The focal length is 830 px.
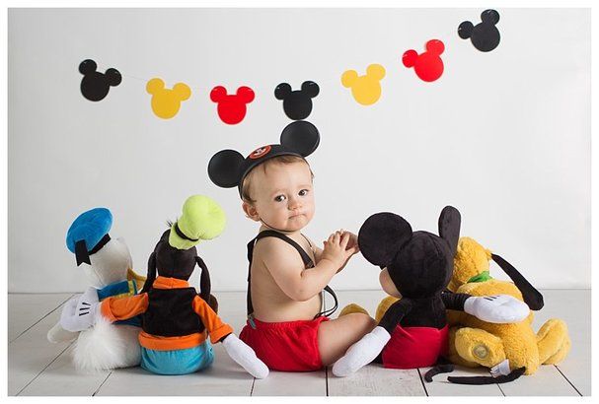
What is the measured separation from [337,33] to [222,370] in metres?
1.48

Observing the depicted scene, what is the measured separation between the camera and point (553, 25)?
9.82 ft

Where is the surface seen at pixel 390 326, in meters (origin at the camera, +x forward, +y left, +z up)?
(1.84, -0.20, -0.28)

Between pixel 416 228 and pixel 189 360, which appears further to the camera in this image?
pixel 416 228

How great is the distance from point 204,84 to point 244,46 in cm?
20

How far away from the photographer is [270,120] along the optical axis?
2996 mm

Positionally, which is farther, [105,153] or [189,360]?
[105,153]

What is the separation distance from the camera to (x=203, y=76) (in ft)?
9.83

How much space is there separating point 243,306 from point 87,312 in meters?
0.87

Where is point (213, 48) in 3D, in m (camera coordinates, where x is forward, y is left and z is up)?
(2.99, 0.31, 0.56)

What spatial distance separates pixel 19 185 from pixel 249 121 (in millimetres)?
896

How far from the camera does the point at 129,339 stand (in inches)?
76.3

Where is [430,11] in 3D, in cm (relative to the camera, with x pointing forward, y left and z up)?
(299, -47, 69)

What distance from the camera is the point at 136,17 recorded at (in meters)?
2.99

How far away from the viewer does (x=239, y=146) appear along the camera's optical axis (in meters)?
3.01

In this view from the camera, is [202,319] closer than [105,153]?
Yes

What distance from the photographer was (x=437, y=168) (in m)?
3.03

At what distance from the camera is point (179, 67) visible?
118 inches

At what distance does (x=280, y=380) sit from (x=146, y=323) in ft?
1.09

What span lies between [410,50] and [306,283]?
141 cm

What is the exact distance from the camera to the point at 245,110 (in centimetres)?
300
